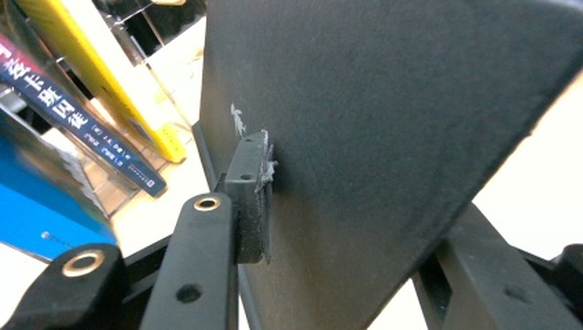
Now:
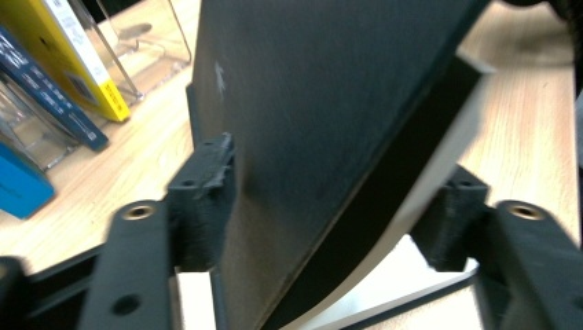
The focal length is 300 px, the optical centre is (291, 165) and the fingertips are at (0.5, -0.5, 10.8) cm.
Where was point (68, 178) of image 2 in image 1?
[130, 225]
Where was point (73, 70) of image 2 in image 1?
[131, 116]
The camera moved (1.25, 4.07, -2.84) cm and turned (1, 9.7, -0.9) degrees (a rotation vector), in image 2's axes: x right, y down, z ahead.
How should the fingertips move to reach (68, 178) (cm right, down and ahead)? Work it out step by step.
In image 1: (130, 225)
Lens distortion: small
With the camera's turn undone = (130, 225) rotated by (-1, -9.7, 0.9) degrees = (55, 235)
Disparity in y = 235 − 178 = 57 px
Pixels from centre = 235 − 165 = 70 px
Depth = (focal length × move down − pixels from centre × move ahead) ÷ disparity = (300 × 4.07 − 70 × (-2.84)) ÷ 57 = (1221 − (-198.8)) ÷ 57 = 1419.8 ÷ 57 = 24.9 cm
Right of the camera ≈ -18.8 cm
Down from the camera ≈ 1.1 cm
Offset = (right, down, depth) − fingertips = (-18.8, 1.1, 24.9) − (0.5, -0.5, 10.8) = (-19.3, 1.6, 14.1) cm
Between the fingers? no
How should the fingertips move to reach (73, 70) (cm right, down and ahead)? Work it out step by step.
In image 1: (131, 116)
Lens distortion: small
With the camera's turn undone = (131, 116) rotated by (-1, -9.7, 0.9) degrees = (60, 113)
Disparity in y = 113 − 70 = 43 px
Pixels from centre = 113 − 165 = -52 px
Depth = (focal length × move down − pixels from centre × move ahead) ÷ disparity = (300 × 4.07 − (-52) × (-2.84)) ÷ 43 = (1221 − 147.68) ÷ 43 = 1073.32 ÷ 43 = 25.0 cm
Right of the camera ≈ -18.4 cm
Down from the camera ≈ -8.0 cm
Offset = (right, down, depth) − fingertips = (-18.4, -8.0, 25.0) − (0.5, -0.5, 10.8) = (-18.9, -7.5, 14.2) cm
Between the fingers? no
